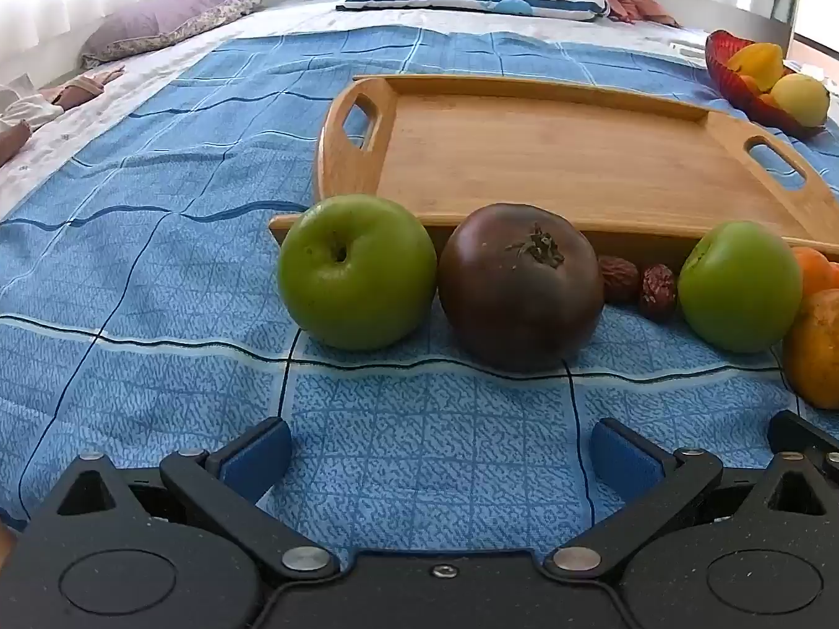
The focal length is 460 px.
To pick up the dark tomato, how wide is it across? Use a full sentence.
Answer: The real width of the dark tomato is roughly 62 millimetres.
How far is the dark tomato from me, looking through this camera? Use a full sentence.
Answer: Judging by eye, the dark tomato is 154 millimetres from the camera.
